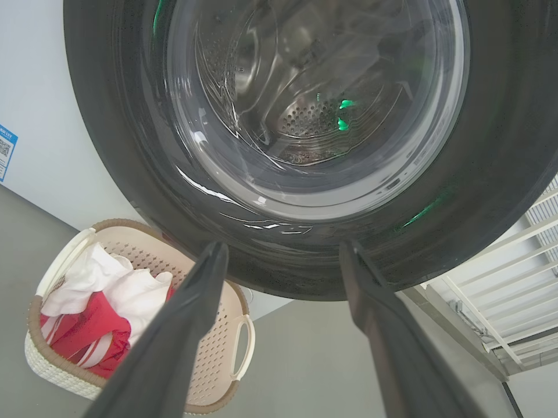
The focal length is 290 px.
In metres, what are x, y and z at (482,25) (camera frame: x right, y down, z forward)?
(0.229, -0.208, 0.307)

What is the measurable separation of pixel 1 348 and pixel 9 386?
0.054 metres

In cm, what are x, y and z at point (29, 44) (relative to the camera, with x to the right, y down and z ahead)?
(-30.1, -20.0, 33.4)

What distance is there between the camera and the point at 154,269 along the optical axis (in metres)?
0.506

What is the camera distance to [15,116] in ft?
1.260

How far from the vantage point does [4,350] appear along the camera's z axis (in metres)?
0.382

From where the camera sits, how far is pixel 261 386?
0.702 metres

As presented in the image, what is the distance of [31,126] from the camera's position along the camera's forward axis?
39.3 cm

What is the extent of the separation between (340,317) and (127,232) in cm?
100.8

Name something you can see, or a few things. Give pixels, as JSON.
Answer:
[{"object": "washing machine door", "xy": [521, 146]}]

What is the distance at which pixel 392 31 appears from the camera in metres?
0.369

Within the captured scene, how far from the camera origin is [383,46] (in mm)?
383

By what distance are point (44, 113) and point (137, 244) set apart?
0.232 m

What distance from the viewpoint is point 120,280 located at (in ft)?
1.406

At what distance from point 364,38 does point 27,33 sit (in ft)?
1.374
